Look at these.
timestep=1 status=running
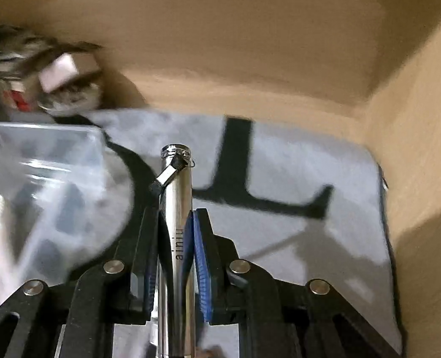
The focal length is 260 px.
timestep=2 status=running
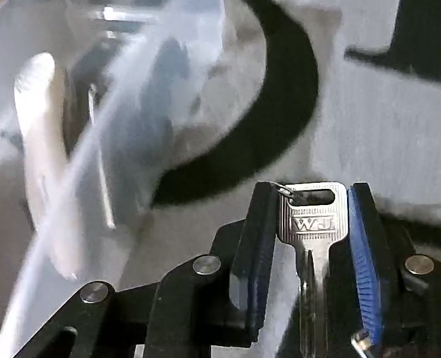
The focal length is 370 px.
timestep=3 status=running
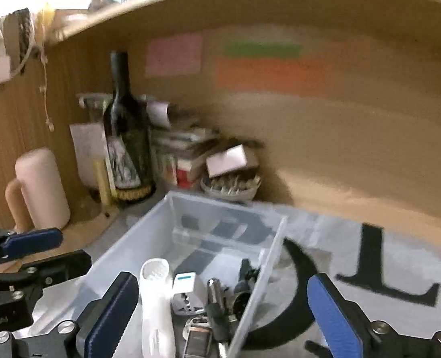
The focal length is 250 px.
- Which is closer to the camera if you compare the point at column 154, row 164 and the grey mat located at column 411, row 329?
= grey mat located at column 411, row 329
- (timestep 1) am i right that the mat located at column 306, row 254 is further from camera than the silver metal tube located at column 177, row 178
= Yes
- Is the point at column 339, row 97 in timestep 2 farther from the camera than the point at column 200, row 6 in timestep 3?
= No
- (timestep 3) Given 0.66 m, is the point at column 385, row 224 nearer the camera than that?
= Yes
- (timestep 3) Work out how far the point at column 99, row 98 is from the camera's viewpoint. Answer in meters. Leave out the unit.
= 0.420
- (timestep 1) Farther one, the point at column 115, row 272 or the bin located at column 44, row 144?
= bin located at column 44, row 144
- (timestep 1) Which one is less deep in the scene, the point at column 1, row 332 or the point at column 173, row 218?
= point at column 1, row 332
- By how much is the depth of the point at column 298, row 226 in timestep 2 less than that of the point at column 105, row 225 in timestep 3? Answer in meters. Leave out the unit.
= 0.298
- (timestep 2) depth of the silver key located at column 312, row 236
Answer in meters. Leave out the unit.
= 0.120
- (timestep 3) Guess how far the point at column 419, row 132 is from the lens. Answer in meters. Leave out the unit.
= 0.311
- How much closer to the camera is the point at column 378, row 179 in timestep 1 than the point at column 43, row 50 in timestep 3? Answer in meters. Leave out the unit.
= 0.055
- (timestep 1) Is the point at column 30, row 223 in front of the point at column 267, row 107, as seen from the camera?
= Yes
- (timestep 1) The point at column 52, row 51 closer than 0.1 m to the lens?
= No
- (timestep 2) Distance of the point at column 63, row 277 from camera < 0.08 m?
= No
